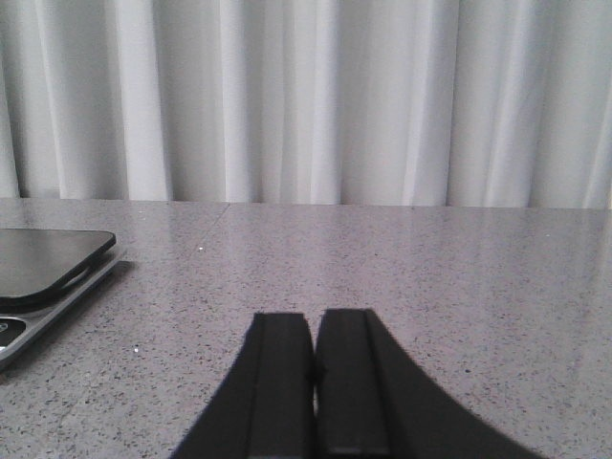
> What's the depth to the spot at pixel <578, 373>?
~31.6 cm
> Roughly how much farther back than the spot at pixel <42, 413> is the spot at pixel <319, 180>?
~45.3 cm
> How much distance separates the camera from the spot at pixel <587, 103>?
~69.1 cm
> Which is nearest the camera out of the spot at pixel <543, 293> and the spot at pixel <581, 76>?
the spot at pixel <543, 293>
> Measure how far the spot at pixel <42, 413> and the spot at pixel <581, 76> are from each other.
~75.4 cm
